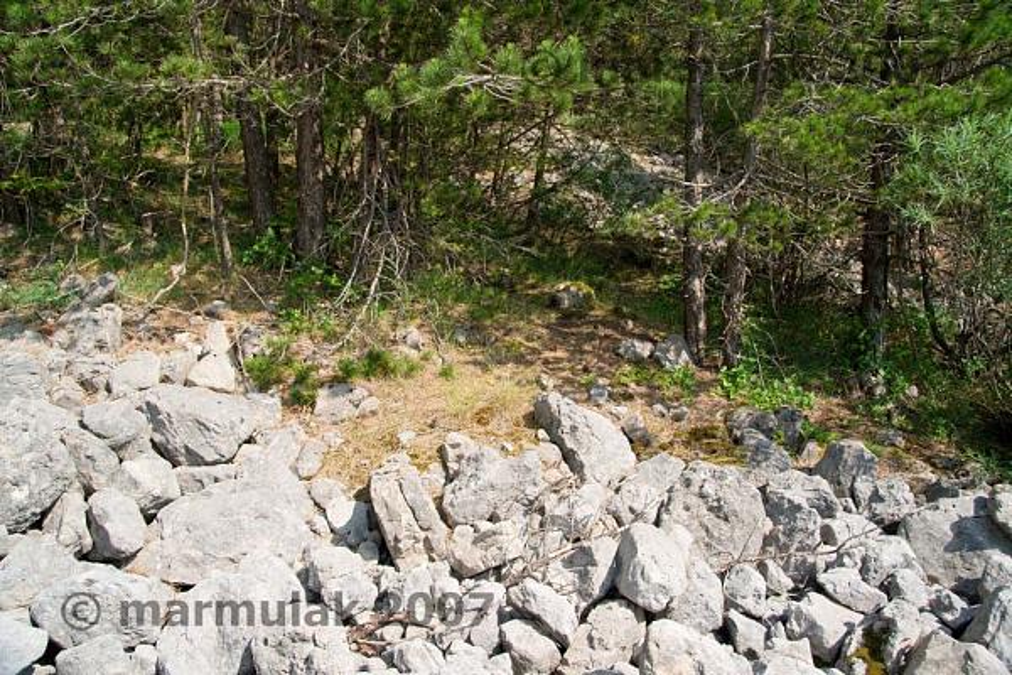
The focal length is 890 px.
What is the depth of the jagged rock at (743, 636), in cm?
505.1
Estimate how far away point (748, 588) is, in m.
5.314
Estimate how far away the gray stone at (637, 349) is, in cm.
771.9
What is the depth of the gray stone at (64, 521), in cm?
537.9
